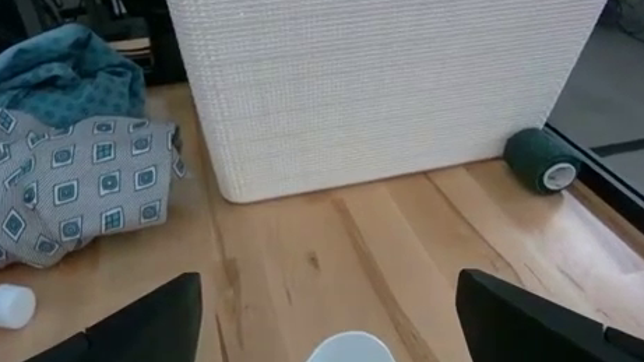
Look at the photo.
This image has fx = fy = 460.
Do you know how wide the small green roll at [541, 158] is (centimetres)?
7
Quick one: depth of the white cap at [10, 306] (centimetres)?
32
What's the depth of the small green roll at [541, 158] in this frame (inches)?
16
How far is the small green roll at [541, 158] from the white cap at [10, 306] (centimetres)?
45
